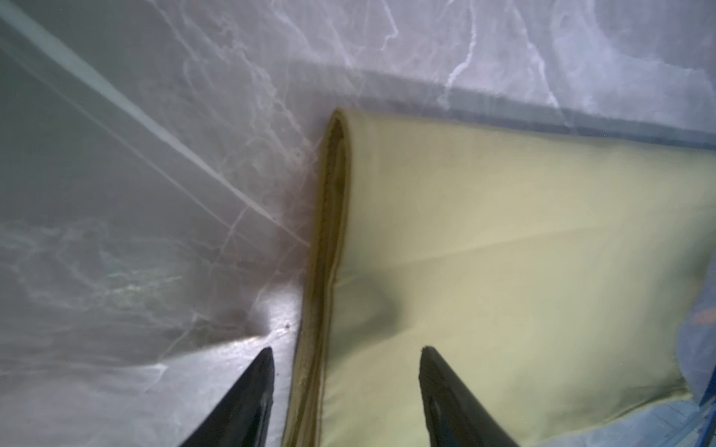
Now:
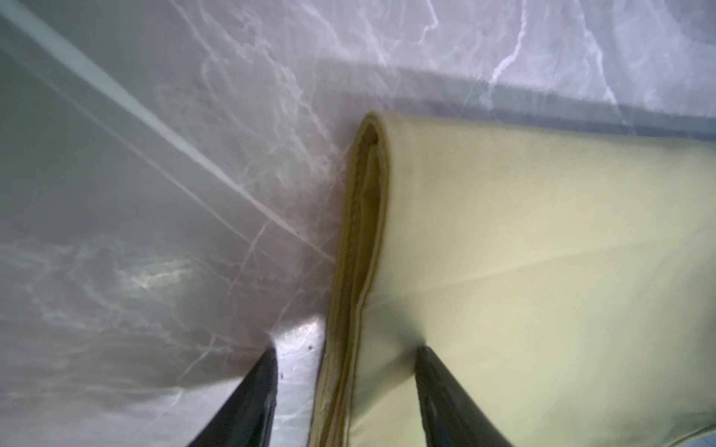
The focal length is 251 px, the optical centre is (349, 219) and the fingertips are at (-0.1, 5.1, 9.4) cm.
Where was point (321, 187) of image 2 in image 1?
[295, 177]
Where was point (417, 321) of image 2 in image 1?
[382, 295]
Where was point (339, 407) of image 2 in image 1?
[314, 380]
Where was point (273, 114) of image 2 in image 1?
[249, 110]
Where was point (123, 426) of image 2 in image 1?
[107, 403]
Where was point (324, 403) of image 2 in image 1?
[301, 379]
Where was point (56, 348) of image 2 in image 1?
[41, 326]
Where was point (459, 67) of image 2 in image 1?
[418, 71]
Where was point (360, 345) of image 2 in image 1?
[332, 318]
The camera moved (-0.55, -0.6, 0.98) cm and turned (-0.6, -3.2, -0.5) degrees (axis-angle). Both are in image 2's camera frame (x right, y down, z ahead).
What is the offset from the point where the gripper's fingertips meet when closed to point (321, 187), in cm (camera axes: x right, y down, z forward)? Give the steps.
Match in image 1: (295, 177)
Lens distortion: small
Without the rotation = (295, 177) rotated by (0.6, 3.2, 0.5) degrees = (310, 174)
Parallax in y = 174 − 187 = -13 px
Pixels from centre = 174 − 219 = -45 px
Depth = (focal length × move down − pixels from centre × move ahead) ÷ parallax = (251 × (-0.6) − (-45) × 0.98) ÷ (-13) = (-150.6 − (-44.1)) ÷ (-13) = -106.5 ÷ (-13) = 8.2 cm
Right of the camera = (x − centre x) × depth ÷ focal length = (321 − 349) × 8.2 ÷ 251 = -0.9 cm
Down from the camera = (y − centre y) × depth ÷ focal length = (187 − 219) × 8.2 ÷ 251 = -1.0 cm
From the fingertips = (right, down, depth) − fingertips = (-0.9, -1.0, 8.2) − (-0.1, 5.1, 9.4) = (-0.8, -6.1, -1.2) cm
If I closed now, would that point be between the fingertips? no
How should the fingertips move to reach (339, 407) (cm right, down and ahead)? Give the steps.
Match in image 1: (314, 380)
Lens distortion: small
Without the rotation = (314, 380) rotated by (0.6, 3.2, 0.5) degrees = (327, 375)
Parallax in y = 375 − 407 = -32 px
Pixels from centre = 375 − 219 = 156 px
Depth = (focal length × move down − pixels from centre × move ahead) ÷ parallax = (251 × (-0.6) − 156 × 0.98) ÷ (-32) = (-150.6 − 152.88) ÷ (-32) = -303.48 ÷ (-32) = 9.5 cm
Right of the camera ≈ -0.4 cm
Down from the camera ≈ 6.7 cm
From the fingertips = (right, down, depth) − fingertips = (-0.4, 6.7, 9.5) − (-0.1, 5.1, 9.4) = (-0.3, 1.6, 0.1) cm
If I closed now, would that point be between the fingertips? maybe
